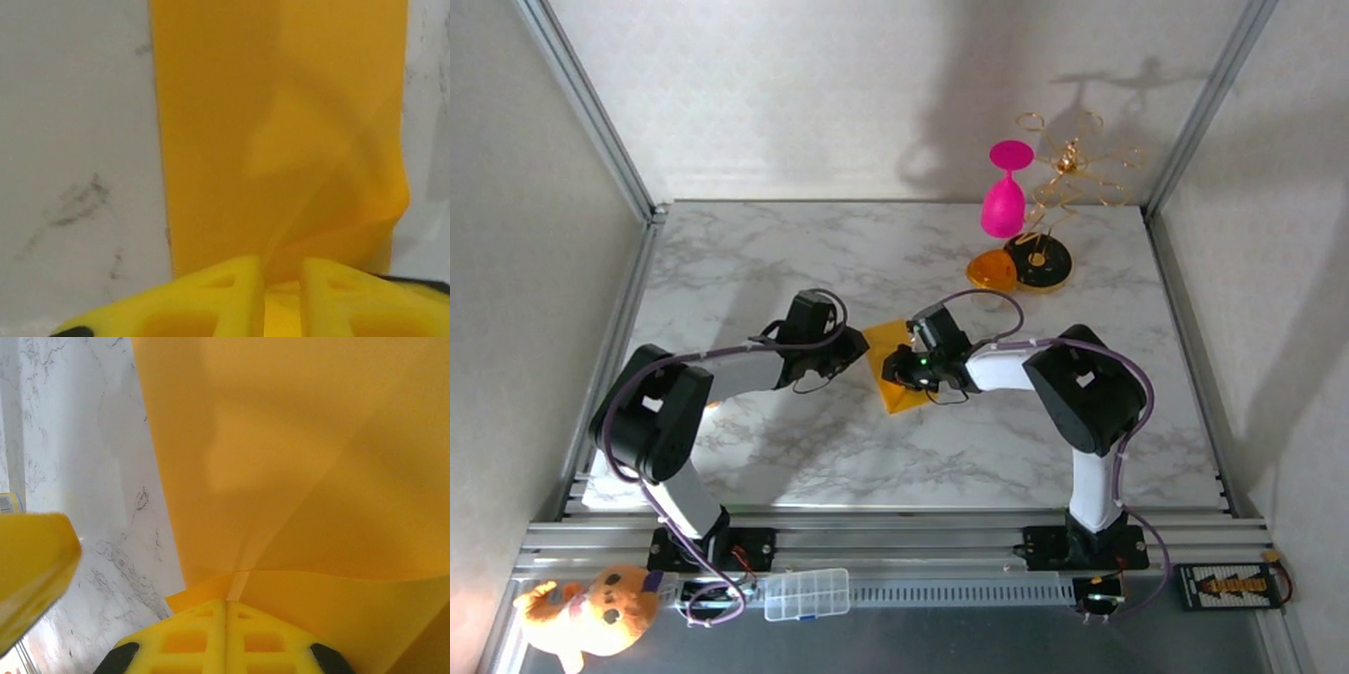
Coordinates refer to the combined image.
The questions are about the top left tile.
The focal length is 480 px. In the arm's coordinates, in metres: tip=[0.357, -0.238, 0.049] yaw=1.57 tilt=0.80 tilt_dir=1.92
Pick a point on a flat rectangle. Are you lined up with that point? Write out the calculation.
Flat rectangle: at (280, 50)
Spot straight below the gripper: (181, 220)
Gap right in the picture ≈ 0.033 m
Gap up in the picture ≈ 0.041 m
Picture right, in the arm's axes = (cos(yaw), sin(yaw)) = (cos(1.57), sin(1.57)) = (0.001, 1.000)
Picture up, in the arm's axes = (-sin(yaw), cos(yaw)) = (-1.000, 0.001)
Move = gap right * picture right + gap up * picture up = 0.033 * (0.001, 1.000) + 0.041 * (-1.000, 0.001) = (-0.041, 0.033) m
New position = tip + move = (0.357, -0.238) + (-0.041, 0.033) = (0.316, -0.205) m
Length of the move = sqrt((-0.041)^2 + 0.033^2) = 0.053 m
Lined up (within 0.02 m)? 0.053 >= 0.02, so no
